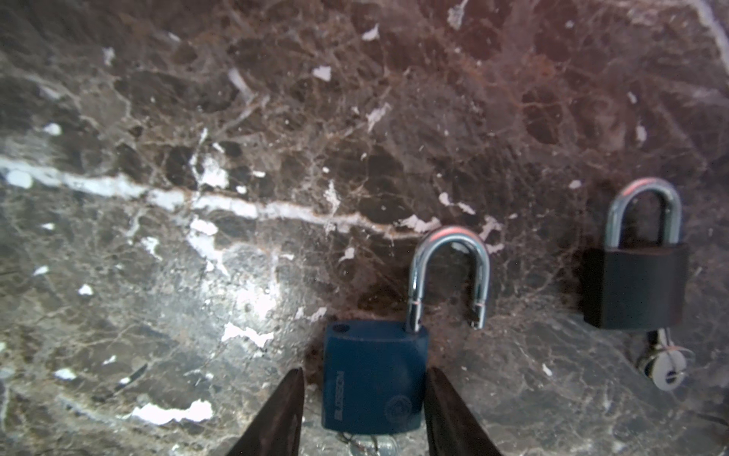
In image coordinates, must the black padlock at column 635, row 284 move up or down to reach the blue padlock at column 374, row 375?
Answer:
down
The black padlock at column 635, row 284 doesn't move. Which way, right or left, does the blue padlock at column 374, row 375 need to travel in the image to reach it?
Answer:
right
